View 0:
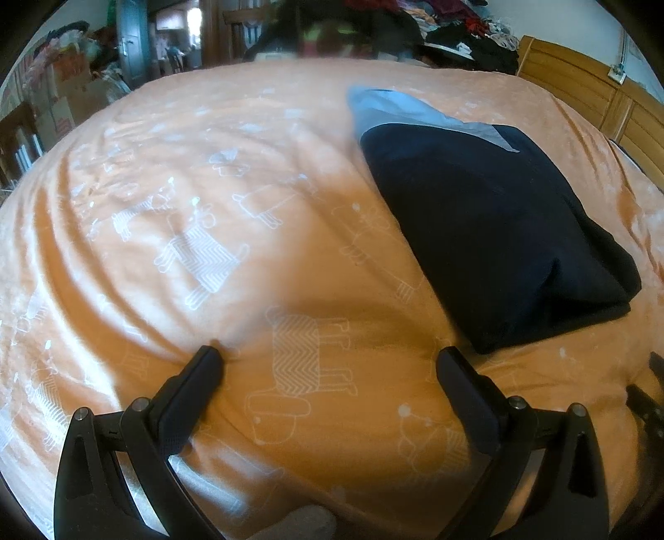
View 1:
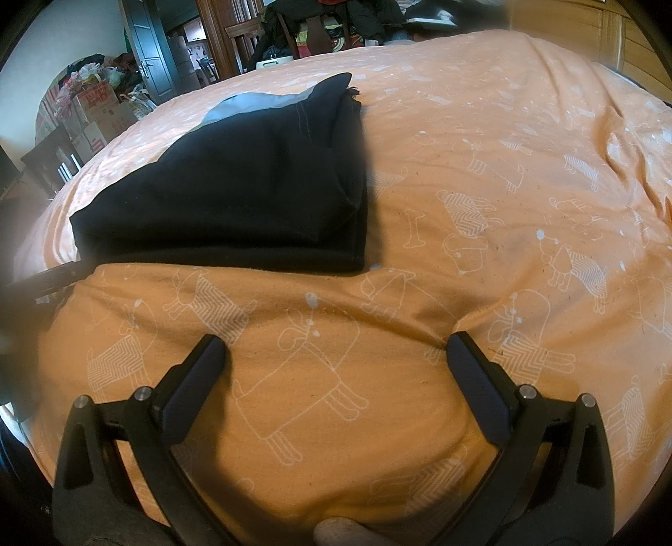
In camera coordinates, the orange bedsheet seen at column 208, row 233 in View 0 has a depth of 14 cm.
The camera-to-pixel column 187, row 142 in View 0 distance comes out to 22 cm.
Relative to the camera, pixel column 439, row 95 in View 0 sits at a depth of 45 cm.
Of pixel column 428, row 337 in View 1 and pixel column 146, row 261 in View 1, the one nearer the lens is pixel column 428, row 337 in View 1.
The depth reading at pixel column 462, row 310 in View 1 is 10 cm.
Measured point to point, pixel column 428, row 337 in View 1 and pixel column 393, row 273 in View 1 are 3 cm apart.
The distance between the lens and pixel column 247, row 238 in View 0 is 14 cm.
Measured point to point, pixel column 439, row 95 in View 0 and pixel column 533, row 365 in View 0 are 60 cm apart.
